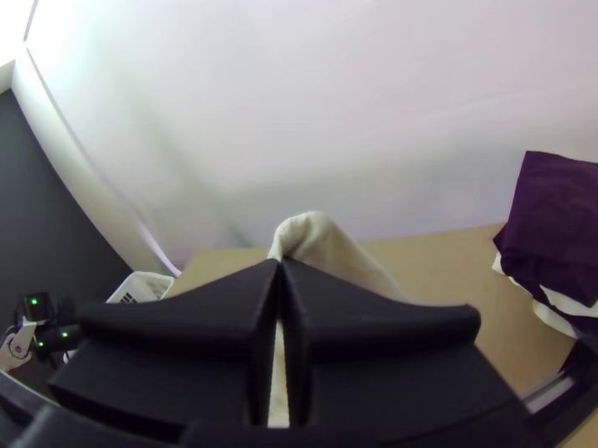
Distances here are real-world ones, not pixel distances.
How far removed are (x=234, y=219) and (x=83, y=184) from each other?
96.5 cm

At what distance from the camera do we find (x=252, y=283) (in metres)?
0.071

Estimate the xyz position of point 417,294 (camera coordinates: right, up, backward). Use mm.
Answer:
(208, -129, -464)

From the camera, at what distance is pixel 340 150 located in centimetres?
60.2

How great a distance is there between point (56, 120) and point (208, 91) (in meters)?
0.960

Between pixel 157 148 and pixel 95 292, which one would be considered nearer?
pixel 157 148

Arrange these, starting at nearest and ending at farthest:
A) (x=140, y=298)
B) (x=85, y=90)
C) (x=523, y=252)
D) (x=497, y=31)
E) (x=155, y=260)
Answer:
1. (x=523, y=252)
2. (x=497, y=31)
3. (x=85, y=90)
4. (x=140, y=298)
5. (x=155, y=260)

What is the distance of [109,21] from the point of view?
511 mm

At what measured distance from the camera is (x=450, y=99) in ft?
1.437

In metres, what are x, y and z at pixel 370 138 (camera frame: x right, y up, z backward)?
(0.148, 0.173, -0.558)

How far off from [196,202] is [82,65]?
2.149ft

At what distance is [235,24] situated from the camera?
0.466 m

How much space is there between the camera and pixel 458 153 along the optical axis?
19.70 inches

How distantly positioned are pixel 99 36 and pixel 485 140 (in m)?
1.048

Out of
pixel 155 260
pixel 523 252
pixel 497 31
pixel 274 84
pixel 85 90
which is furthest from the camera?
pixel 155 260

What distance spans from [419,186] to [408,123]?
15.0 centimetres

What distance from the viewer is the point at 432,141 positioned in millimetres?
508

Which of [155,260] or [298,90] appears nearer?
[298,90]

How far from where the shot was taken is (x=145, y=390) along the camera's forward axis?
0.031m

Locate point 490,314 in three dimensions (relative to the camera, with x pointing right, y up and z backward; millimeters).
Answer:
(298, -149, -356)

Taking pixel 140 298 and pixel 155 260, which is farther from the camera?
pixel 155 260

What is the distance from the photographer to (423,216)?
635 mm

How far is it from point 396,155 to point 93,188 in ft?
4.446
